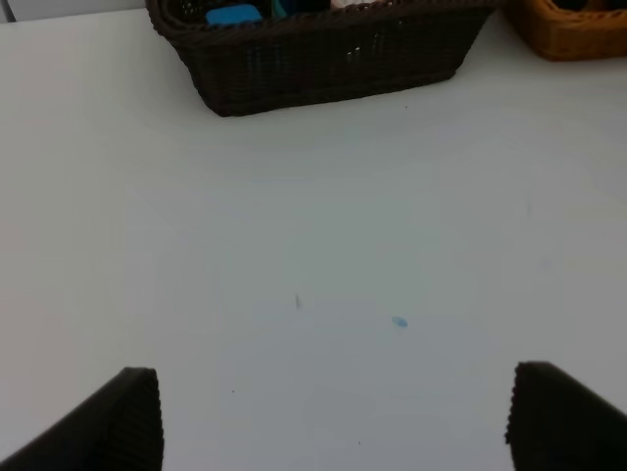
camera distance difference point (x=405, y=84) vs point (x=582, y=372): 17.5 cm.
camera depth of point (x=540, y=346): 39.6 cm.
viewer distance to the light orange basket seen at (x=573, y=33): 56.5 cm.
